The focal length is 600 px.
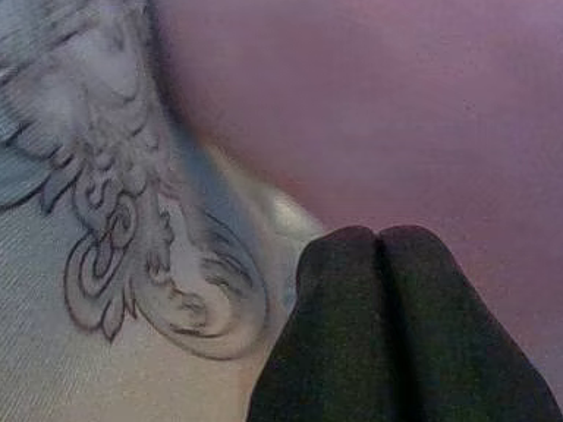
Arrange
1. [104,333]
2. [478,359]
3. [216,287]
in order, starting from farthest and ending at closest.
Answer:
[216,287] > [104,333] > [478,359]

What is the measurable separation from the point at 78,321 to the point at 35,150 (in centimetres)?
3.5

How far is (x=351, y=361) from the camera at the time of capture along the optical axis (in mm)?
63

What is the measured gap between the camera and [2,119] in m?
0.11

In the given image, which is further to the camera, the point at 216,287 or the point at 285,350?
the point at 216,287

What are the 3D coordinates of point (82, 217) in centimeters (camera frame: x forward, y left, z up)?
(13.1, 4.2, -0.2)

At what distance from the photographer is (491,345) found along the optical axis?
0.215ft

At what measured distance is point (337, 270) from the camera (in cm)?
7.9

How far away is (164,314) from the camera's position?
158 mm

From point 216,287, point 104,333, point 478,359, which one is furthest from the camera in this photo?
point 216,287

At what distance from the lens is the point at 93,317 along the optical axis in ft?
0.42

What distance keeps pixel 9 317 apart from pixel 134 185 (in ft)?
0.19

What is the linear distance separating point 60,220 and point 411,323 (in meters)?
0.08

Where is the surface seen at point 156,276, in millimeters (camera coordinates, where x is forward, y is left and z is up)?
(160, 32, -17)

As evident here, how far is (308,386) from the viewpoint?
62mm

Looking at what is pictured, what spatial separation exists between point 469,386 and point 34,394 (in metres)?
0.08

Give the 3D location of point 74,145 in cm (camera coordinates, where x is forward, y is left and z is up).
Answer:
(13.2, 4.5, 1.4)

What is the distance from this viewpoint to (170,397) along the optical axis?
0.473 feet

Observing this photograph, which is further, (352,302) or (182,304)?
(182,304)

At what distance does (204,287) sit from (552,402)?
13.3 cm

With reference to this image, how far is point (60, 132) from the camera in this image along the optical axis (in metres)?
0.13

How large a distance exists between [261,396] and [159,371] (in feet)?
0.28

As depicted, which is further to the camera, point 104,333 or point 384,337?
point 104,333
